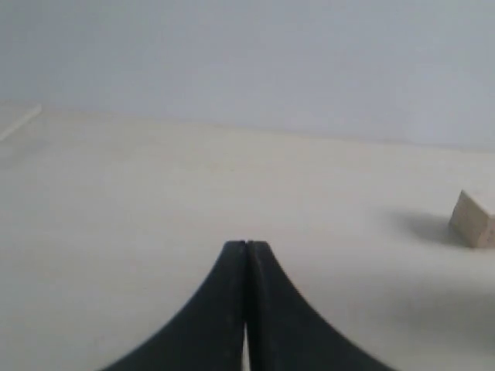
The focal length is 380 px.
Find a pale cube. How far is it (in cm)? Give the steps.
Pixel: (473, 220)
Opposite edges: (472, 192), (472, 247)
Size in pixels = 247 - 192 = 55 px
Physical size ~ 6.6 cm
Distance from the camera = focal length * physical size / size in pixels = 380 * 6.6 / 55 = 45.6 cm
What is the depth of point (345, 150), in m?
0.654
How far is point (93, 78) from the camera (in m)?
0.654
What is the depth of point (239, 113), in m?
0.673
